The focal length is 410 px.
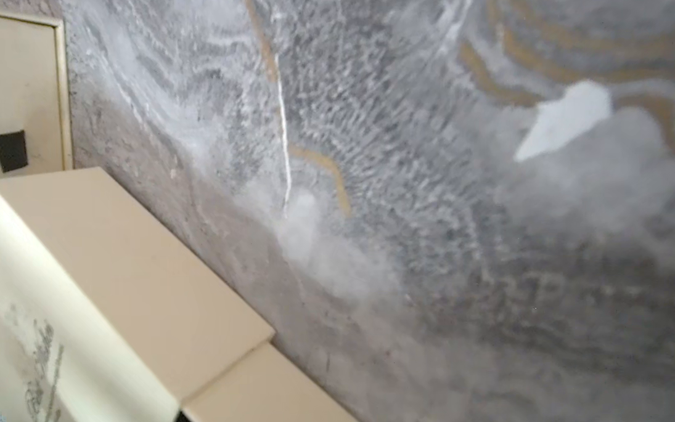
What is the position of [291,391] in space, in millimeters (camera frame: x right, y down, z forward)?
(-11, 38, 92)

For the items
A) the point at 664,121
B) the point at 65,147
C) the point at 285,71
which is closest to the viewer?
the point at 664,121

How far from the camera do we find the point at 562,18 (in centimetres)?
7.1

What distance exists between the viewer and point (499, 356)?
0.081 m

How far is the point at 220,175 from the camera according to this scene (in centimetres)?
10.5

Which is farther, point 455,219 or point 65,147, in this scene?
point 65,147

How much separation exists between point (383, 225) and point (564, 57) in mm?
37

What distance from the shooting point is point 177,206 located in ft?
0.375

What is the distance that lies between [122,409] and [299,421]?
0.039m

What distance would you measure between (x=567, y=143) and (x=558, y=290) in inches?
0.86

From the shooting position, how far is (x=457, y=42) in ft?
0.254

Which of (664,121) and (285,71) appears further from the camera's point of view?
(285,71)

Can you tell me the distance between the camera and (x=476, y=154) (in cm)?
7.8

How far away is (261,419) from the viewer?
81 millimetres

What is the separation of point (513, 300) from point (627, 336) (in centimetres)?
1.5

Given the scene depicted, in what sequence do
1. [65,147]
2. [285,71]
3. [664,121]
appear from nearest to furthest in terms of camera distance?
[664,121], [285,71], [65,147]

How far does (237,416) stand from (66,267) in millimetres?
52

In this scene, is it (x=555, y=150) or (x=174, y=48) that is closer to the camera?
(x=555, y=150)

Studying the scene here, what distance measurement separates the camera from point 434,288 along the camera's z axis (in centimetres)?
8.5

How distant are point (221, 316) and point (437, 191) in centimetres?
5.7

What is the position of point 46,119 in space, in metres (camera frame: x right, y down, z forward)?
(-0.100, -0.030, 0.127)

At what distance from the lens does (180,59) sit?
0.106m

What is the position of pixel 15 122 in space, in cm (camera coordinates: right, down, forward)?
(-10.4, -2.8, 11.8)
